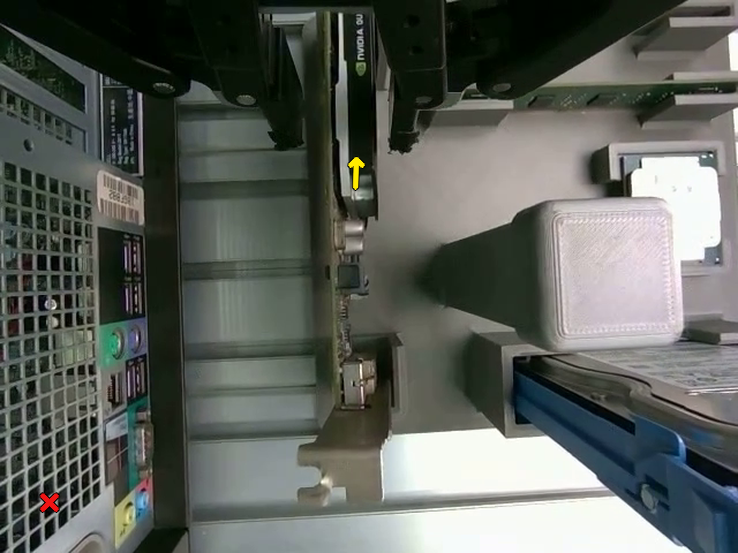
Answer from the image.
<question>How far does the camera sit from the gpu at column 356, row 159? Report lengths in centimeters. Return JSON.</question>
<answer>{"estimate_cm": 14.7}</answer>
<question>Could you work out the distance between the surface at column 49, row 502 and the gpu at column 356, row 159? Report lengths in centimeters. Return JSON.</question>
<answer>{"estimate_cm": 14.3}</answer>
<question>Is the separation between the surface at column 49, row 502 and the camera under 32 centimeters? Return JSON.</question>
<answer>{"estimate": true}</answer>
